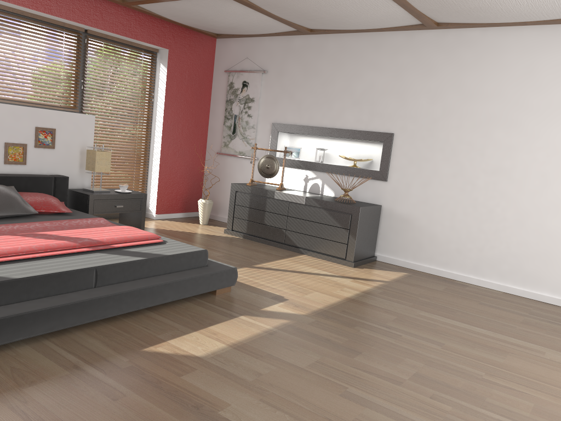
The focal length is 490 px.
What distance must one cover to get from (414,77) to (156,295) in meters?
3.45

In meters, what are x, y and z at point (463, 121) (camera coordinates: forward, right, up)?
(4.70, 1.77, 0.86)

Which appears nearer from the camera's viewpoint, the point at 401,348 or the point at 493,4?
the point at 401,348

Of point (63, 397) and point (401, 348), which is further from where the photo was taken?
point (401, 348)

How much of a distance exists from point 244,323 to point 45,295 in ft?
3.77

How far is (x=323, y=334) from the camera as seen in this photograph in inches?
118

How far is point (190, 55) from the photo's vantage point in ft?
20.3

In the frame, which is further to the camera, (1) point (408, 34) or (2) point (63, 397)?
(1) point (408, 34)

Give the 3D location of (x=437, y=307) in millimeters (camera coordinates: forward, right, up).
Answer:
(3828, 1237, -762)

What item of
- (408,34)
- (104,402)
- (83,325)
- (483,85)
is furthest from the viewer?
(408,34)

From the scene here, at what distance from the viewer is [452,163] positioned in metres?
4.77

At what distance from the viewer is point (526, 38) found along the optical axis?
4.35 m

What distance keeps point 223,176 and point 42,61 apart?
8.36 feet

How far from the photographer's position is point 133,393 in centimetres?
209

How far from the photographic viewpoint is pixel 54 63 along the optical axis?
4986 millimetres

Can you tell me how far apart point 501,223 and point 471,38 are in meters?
1.77

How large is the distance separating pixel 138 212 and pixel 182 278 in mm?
2397

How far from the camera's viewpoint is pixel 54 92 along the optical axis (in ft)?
16.7

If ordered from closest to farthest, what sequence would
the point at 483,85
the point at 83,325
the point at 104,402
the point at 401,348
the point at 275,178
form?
the point at 104,402 < the point at 83,325 < the point at 401,348 < the point at 483,85 < the point at 275,178

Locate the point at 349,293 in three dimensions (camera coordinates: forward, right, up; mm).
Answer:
(3925, 555, -670)

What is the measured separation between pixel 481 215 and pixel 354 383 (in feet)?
9.30

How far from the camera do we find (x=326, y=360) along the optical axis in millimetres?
2628

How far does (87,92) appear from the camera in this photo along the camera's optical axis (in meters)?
5.35
